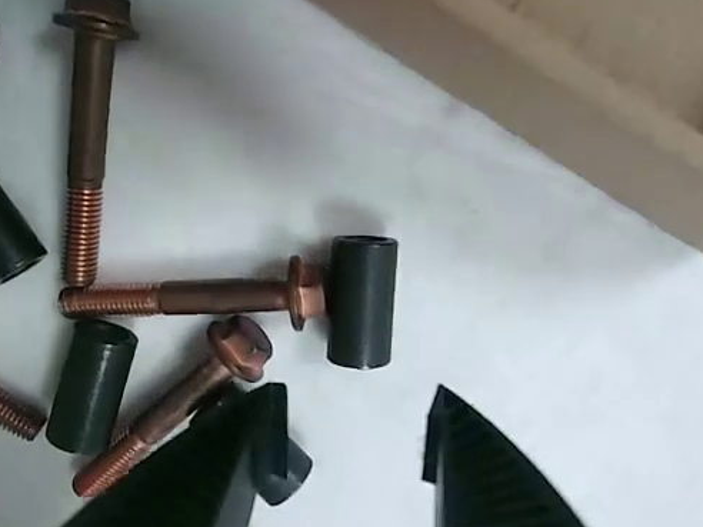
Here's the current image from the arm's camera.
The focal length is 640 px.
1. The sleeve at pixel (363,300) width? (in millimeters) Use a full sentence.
The width across the sleeve at pixel (363,300) works out to 18 mm.
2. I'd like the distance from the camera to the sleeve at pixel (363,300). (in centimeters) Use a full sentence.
The camera sees the sleeve at pixel (363,300) at a depth of 16.9 cm.
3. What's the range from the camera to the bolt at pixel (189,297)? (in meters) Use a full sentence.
Seen from the camera, the bolt at pixel (189,297) lies at a depth of 0.174 m.
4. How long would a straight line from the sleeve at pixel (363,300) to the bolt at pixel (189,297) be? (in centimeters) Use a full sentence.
Between the sleeve at pixel (363,300) and the bolt at pixel (189,297), the distance is 4.7 cm.
